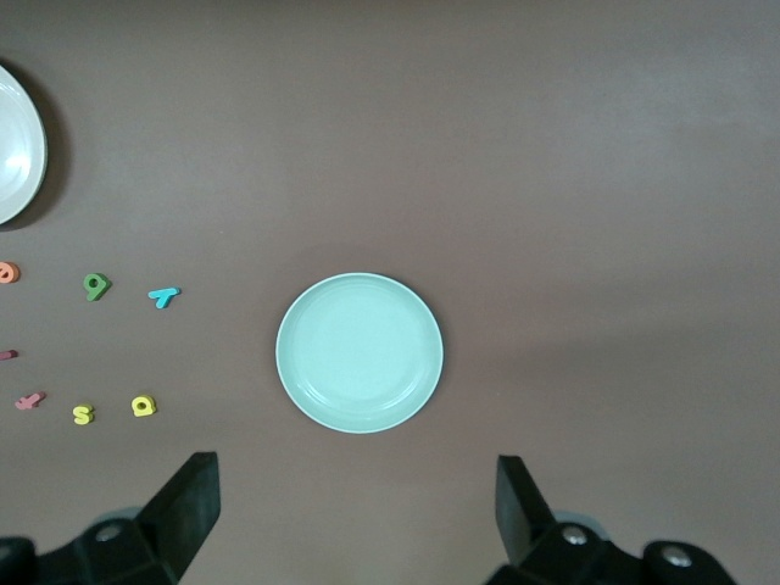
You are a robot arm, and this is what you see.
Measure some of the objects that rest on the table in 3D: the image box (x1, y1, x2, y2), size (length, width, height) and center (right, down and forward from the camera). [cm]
- turquoise plate: [277, 273, 444, 434]; [19.4, 19.3, 1.9]; [-3.6, 7.6, 57.7] cm

